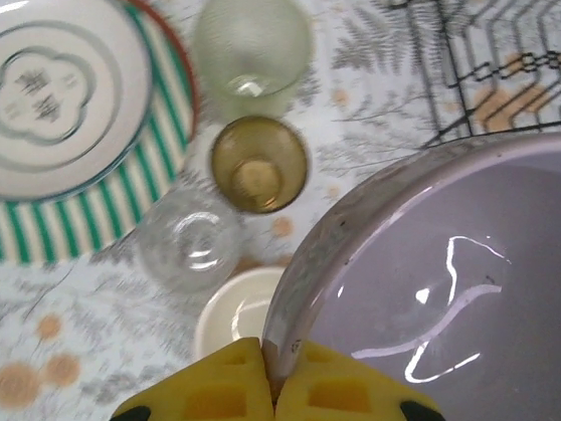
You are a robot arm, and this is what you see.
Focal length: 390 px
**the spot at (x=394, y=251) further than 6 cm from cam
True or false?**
true

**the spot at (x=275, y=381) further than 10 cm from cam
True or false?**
false

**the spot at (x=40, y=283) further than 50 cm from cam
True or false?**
false

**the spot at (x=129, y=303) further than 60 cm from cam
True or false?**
false

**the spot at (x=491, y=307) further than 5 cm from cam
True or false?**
true

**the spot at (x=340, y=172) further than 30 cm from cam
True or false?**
true

